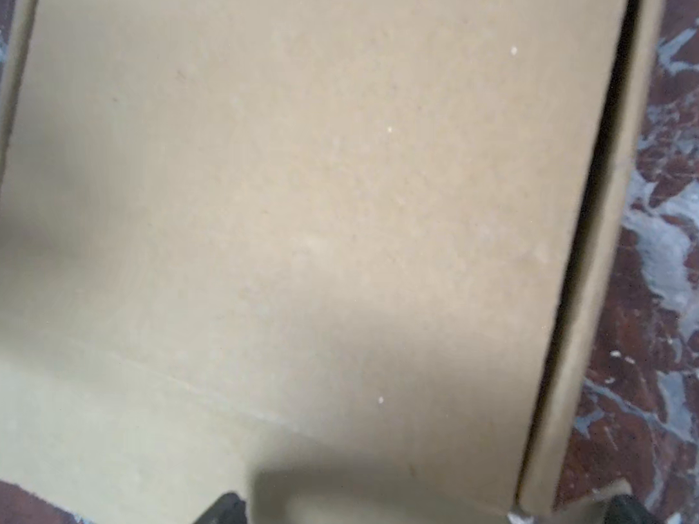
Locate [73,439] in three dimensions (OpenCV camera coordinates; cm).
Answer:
(-7.0, 4.3, 12.6)

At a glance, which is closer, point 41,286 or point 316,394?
point 316,394

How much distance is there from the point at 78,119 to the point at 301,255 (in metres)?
0.070

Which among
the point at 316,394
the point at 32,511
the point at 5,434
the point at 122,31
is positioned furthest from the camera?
the point at 32,511

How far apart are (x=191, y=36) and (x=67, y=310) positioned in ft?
0.230

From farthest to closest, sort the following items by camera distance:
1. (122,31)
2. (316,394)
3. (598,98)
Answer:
(122,31) → (316,394) → (598,98)

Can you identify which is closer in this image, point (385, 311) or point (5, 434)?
point (385, 311)

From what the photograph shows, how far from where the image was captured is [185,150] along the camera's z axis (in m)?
0.108

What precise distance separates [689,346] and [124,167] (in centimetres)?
15.0

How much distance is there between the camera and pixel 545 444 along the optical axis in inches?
2.89

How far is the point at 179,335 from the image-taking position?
107mm

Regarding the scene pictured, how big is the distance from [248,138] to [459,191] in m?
0.048

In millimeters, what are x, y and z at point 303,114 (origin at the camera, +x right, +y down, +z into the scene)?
(-9, -29, 95)

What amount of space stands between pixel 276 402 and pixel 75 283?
0.202 feet

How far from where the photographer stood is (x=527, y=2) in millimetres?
76

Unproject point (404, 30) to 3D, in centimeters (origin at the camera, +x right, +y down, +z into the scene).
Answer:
(1.1, -4.3, 8.7)

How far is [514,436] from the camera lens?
75 mm

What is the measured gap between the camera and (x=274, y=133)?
9.8 centimetres

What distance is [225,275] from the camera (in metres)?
0.102

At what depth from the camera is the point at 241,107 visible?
0.102 meters

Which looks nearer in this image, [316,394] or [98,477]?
[316,394]

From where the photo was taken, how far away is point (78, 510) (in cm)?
13.0

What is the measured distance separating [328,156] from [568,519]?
87 mm
